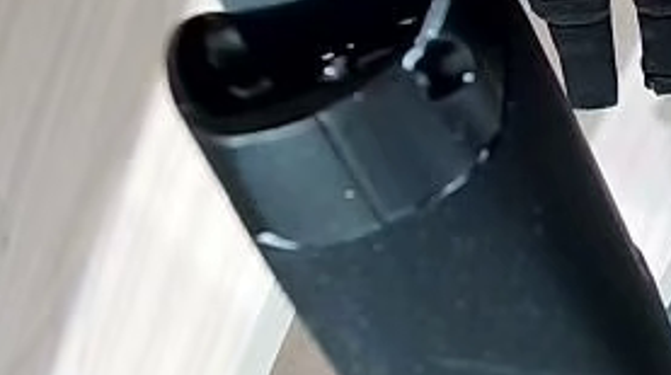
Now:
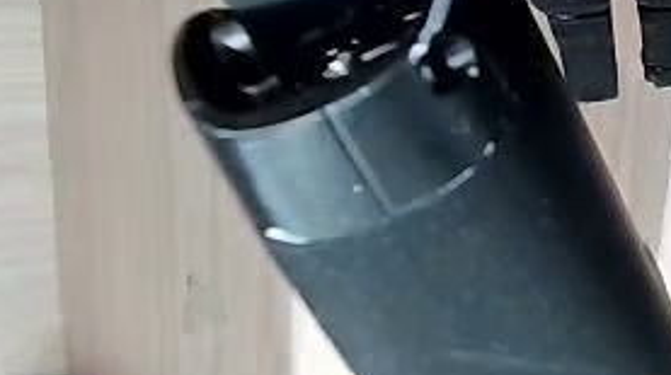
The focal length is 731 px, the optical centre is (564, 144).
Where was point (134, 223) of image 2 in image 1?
out of view
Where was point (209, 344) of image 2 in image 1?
out of view
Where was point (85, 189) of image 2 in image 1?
out of view
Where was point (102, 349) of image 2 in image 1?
out of view
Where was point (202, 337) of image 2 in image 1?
out of view
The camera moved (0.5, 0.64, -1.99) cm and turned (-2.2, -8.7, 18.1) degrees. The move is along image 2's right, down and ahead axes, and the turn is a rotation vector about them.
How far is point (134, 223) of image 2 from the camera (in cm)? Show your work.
In image 1: out of view, so can't triangulate
Depth ~ 35.4 cm
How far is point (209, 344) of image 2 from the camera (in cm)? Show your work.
In image 1: out of view, so can't triangulate
Depth ~ 31.8 cm
